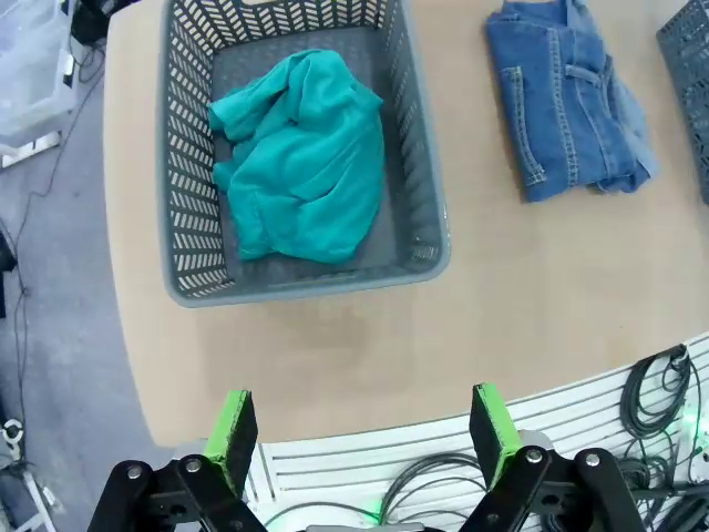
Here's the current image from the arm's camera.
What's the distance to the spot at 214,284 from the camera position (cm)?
Roughly 37.0 centimeters
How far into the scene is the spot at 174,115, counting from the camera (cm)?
Roughly 31.7 centimeters
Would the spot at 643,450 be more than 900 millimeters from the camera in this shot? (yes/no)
No
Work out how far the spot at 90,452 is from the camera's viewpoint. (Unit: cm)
Roughly 131.2 centimeters
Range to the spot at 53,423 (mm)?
Roughly 1313 millimeters
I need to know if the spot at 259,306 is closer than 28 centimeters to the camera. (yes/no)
No
